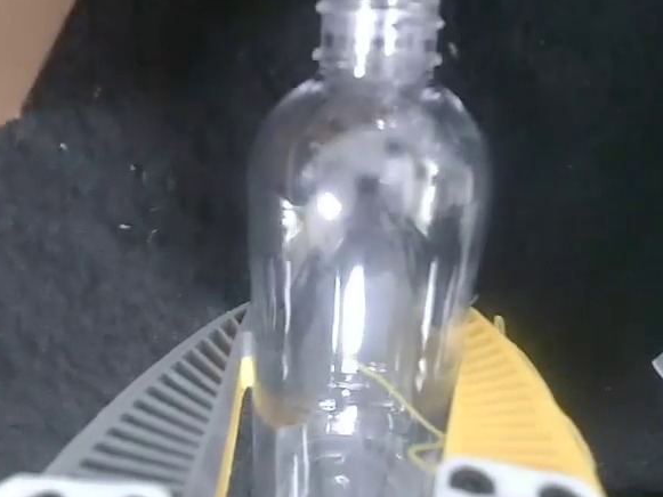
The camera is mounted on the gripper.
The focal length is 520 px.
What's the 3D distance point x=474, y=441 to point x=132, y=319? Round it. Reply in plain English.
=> The real-world distance between point x=474, y=441 and point x=132, y=319 is approximately 9 centimeters.
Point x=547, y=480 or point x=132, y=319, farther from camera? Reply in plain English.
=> Looking at point x=547, y=480 and point x=132, y=319, the one further back is point x=132, y=319.
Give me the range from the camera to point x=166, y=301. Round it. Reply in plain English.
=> The camera is separated from point x=166, y=301 by 13 centimeters.
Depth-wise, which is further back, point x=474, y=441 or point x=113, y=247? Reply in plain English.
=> Between point x=474, y=441 and point x=113, y=247, the one lying at greater depth is point x=113, y=247.
